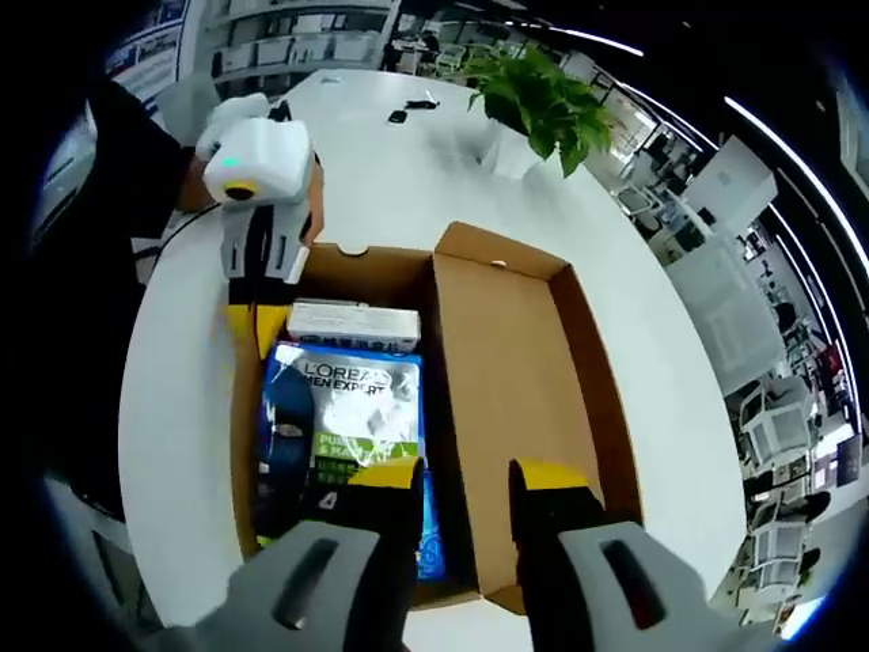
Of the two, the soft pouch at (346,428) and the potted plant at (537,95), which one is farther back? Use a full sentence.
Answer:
When the soft pouch at (346,428) and the potted plant at (537,95) are compared by camera distance, the farther is the potted plant.
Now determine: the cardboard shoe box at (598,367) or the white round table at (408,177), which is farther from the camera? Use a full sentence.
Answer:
When the cardboard shoe box at (598,367) and the white round table at (408,177) are compared by camera distance, the farther is the white round table.
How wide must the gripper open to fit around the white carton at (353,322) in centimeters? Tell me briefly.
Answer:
The white carton at (353,322) has a width of 3.8 cm.
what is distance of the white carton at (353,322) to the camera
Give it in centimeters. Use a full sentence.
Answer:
The range from the camera to the white carton at (353,322) is 23.6 cm.
